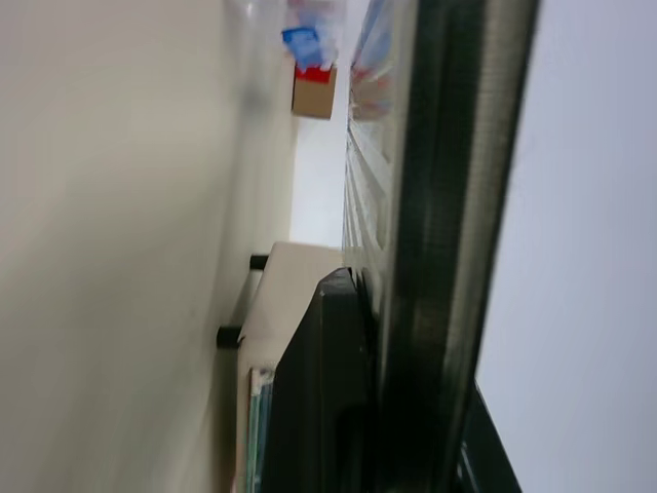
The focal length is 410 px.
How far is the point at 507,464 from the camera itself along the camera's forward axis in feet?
0.199

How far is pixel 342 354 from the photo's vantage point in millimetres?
62

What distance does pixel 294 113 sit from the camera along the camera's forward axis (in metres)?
0.536

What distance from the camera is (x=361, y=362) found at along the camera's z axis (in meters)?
0.061
